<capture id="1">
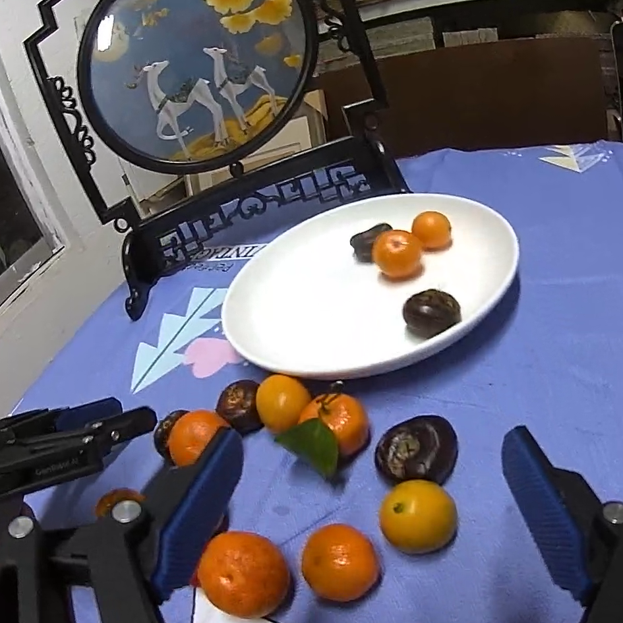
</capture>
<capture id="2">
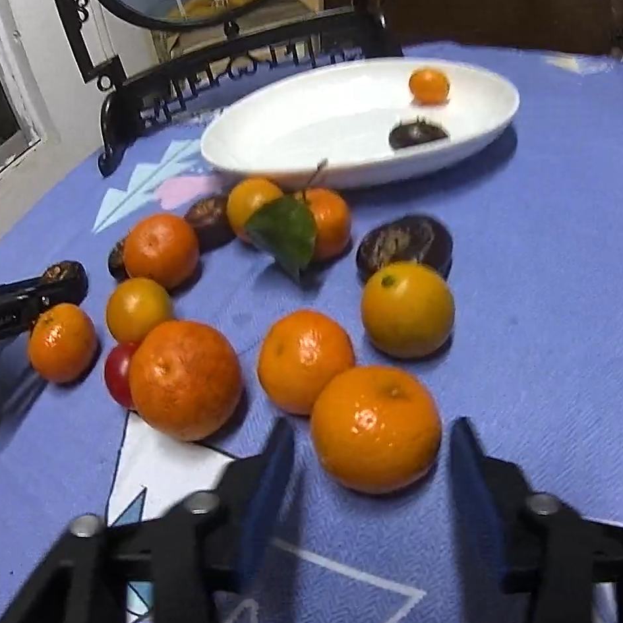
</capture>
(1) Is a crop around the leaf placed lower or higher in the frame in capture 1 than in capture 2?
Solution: lower
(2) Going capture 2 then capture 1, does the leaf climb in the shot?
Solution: no
